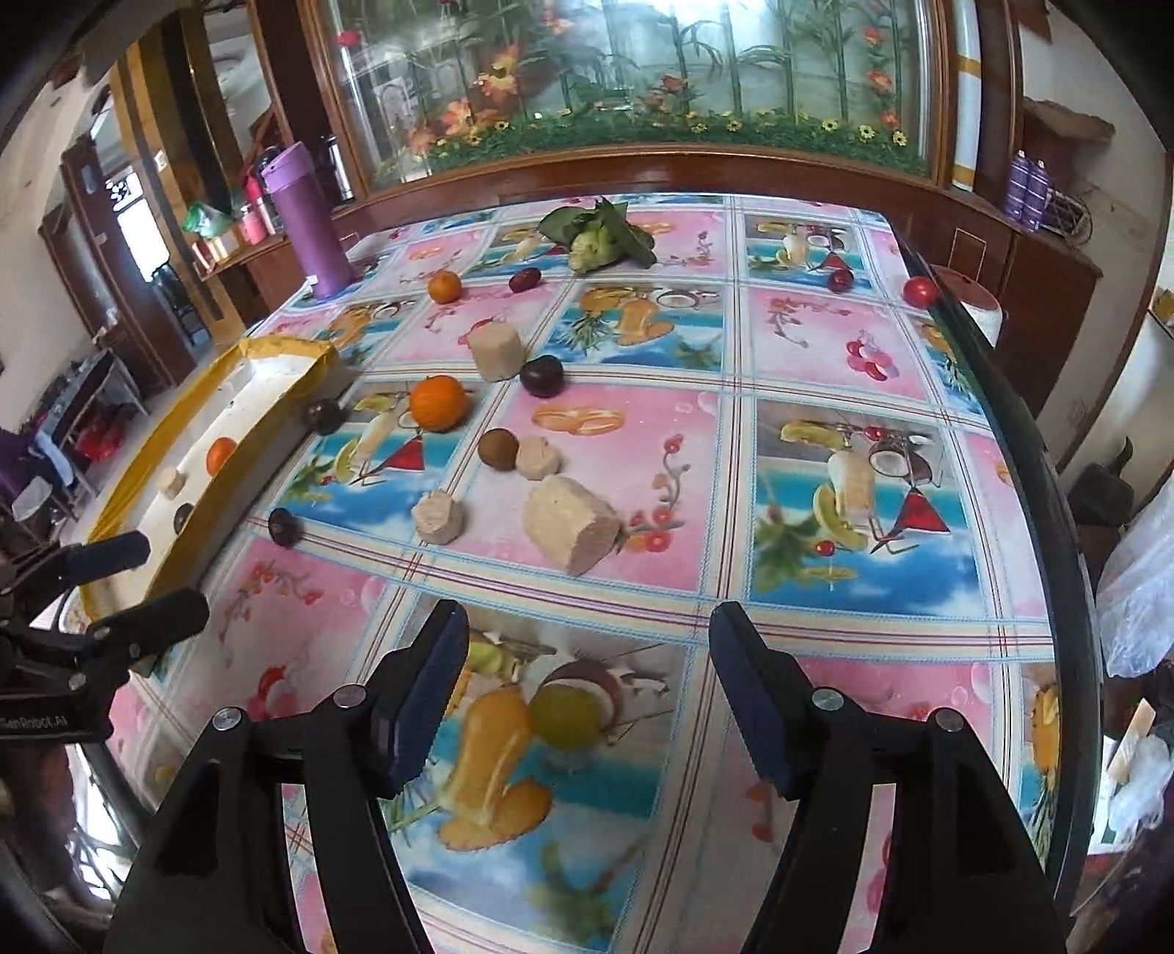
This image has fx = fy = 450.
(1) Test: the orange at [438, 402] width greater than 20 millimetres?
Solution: Yes
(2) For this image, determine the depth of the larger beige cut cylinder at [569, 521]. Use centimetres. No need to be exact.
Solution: 18 centimetres.
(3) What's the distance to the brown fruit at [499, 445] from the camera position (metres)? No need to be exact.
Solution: The camera is 0.22 metres from the brown fruit at [499, 445].
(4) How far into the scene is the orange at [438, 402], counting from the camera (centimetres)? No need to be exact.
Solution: The camera is 25 centimetres from the orange at [438, 402].
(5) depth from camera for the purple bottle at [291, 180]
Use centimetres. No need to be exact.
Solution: Close to 36 centimetres.
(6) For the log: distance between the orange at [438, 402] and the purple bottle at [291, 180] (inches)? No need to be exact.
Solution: Approximately 17 inches.
